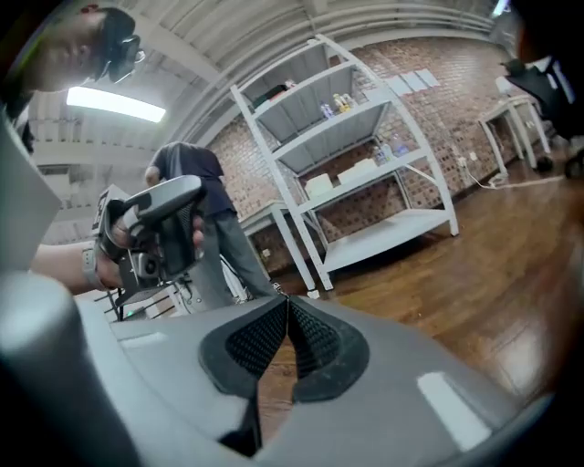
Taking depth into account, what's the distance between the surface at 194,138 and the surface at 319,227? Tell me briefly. Around 248 cm, point to point.
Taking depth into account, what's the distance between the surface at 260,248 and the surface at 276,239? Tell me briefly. Around 28 cm, point to point.
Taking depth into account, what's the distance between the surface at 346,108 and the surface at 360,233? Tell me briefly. Around 101 cm, point to point.
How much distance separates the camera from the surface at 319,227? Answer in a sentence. It's about 138 cm away.
